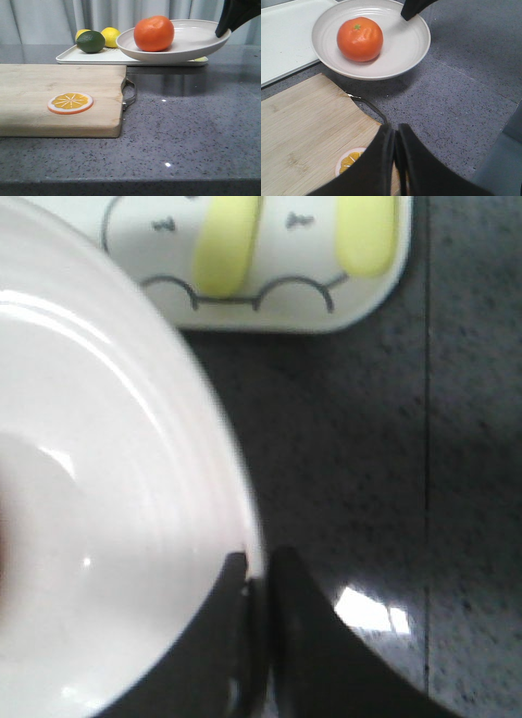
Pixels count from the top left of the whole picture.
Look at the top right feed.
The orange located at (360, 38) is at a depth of 12.8 in.
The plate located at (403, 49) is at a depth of 15.0 in.
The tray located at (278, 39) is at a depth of 18.5 in.
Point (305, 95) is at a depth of 13.9 in.
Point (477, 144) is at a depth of 12.9 in.
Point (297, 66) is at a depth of 15.7 in.
